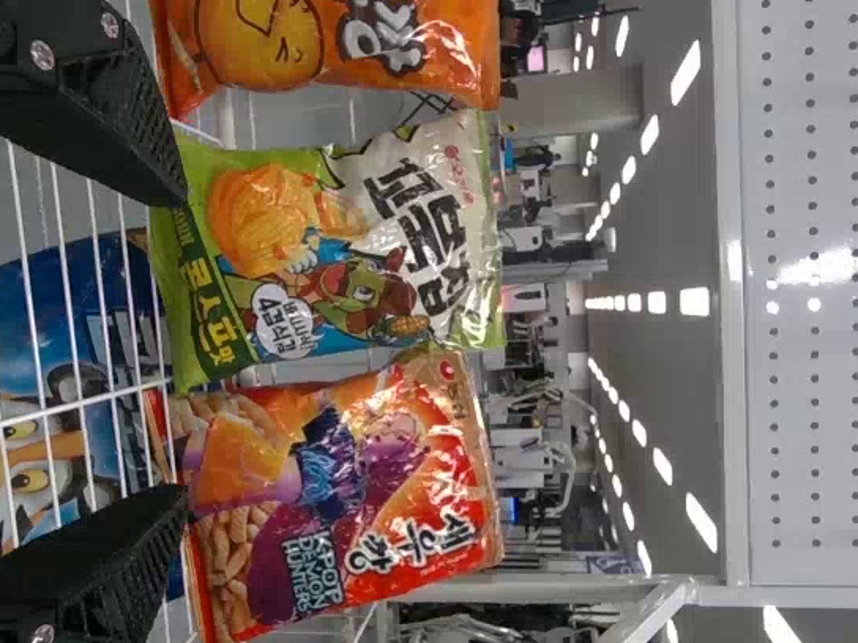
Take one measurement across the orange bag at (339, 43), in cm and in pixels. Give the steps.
True size ≈ 21.7 cm
Endpoints: (158, 43), (497, 43)
Apparent size = 497 - 158 = 339 px
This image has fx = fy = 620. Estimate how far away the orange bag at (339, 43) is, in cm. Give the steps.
Distance = focal length · true size / apparent size = 620 · 21.7 / 339 = 39.7 cm
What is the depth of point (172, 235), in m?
0.358
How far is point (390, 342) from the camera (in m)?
0.416
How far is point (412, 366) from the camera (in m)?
0.428
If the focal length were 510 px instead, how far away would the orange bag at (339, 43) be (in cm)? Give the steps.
Distance = focal length · true size / apparent size = 510 · 21.7 / 339 = 32.6 cm
